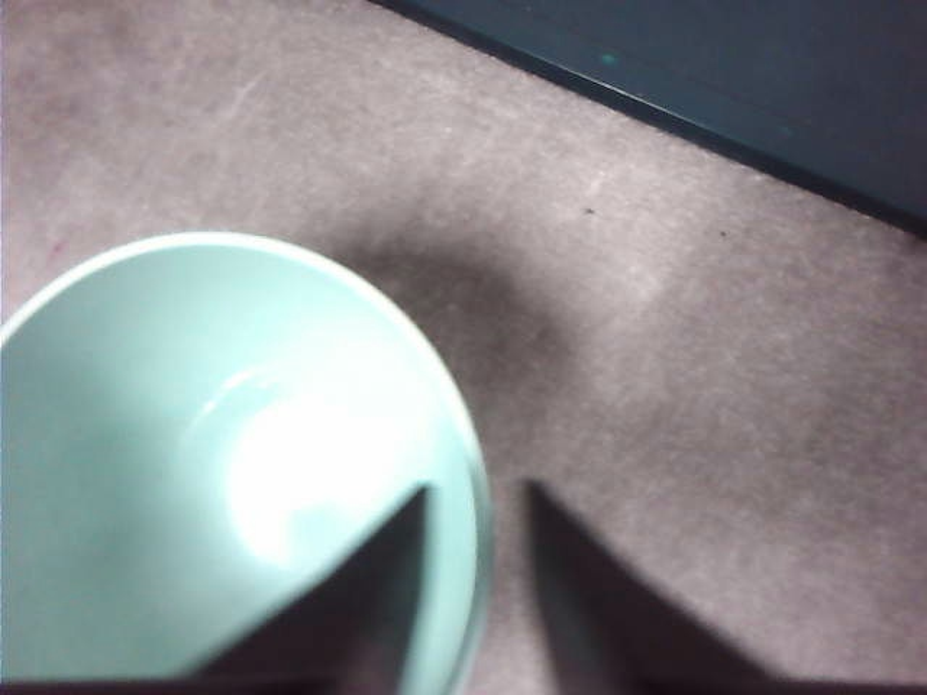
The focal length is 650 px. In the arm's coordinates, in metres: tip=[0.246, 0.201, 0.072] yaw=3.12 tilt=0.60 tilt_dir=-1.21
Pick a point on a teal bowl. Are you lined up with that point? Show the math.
Teal bowl: at (223, 406)
Going straight down, the gripper lands at: (480, 502)
Gap right in the image ≈ -0.077 m
Gap up in the image ≈ 0.021 m
Image right, in the arm's axes = (cos(yaw), sin(yaw)) = (cos(3.12), sin(3.12)) = (-1.000, 0.022)
Image up, in the arm's axes = (-sin(yaw), cos(yaw)) = (-0.022, -1.000)
Move = gap right × image right + gap up × image up = -0.077 × (-1.000, 0.022) + 0.021 × (-0.022, -1.000) = (0.077, -0.023) m
Goal = tip + move = (0.246, 0.201) + (0.077, -0.023) = (0.323, 0.178) m
Distance to move = √(0.077² + (-0.023)²) = 0.080 m
Lined up (within 0.02 m)? 0.080 ≥ 0.02, so no
